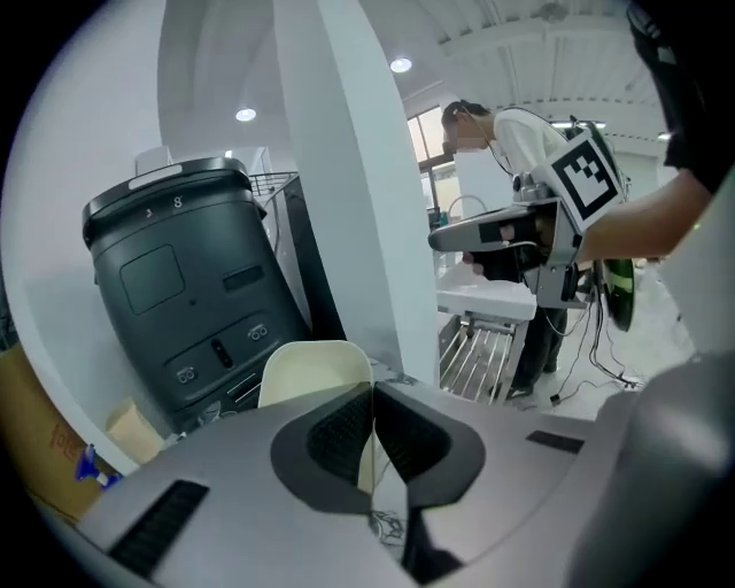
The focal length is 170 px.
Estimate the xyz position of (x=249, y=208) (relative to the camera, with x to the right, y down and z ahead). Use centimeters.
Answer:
(-37.0, -27.0, 43.9)

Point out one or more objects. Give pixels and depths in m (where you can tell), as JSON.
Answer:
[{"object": "dark grey bin", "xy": [183, 299]}, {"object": "cream soap dish", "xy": [312, 371], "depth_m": 0.127}]

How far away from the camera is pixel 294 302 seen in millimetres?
609

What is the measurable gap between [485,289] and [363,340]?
15.89 inches

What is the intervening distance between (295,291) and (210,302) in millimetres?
473

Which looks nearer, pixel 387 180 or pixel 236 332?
pixel 387 180

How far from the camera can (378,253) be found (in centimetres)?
32.3

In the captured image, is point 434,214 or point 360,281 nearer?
point 360,281

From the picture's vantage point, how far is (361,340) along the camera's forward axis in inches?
19.94

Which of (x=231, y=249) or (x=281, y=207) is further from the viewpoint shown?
(x=281, y=207)

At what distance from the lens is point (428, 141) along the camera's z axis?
3956 millimetres

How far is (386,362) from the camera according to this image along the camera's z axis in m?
0.46

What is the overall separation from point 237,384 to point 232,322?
0.608ft

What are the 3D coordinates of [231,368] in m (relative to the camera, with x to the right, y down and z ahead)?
(-0.388, 0.204, 0.390)

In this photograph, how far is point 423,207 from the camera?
16.01 inches

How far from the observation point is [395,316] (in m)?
0.37

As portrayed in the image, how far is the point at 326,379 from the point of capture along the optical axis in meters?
0.13

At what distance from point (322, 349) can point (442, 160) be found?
589.5 cm
